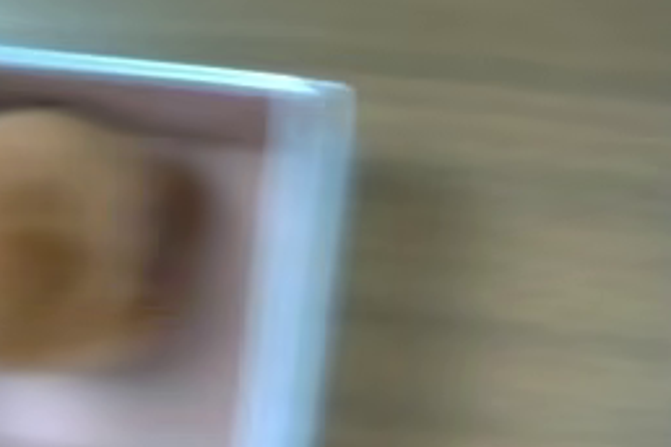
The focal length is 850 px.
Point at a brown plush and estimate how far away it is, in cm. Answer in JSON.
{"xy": [9, 211], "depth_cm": 25.8}
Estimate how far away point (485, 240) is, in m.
0.329
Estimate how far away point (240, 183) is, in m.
0.342
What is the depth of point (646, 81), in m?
0.344
